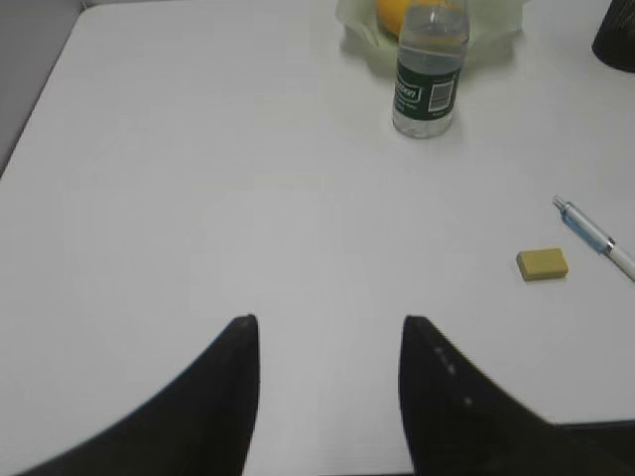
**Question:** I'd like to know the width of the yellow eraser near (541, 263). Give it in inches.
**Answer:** 0.9 in

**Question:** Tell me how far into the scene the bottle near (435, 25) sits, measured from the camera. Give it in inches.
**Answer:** 15.7 in

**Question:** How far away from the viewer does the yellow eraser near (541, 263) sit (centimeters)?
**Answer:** 37.9 cm

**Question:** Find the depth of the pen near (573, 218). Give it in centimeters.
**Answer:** 40.6 cm

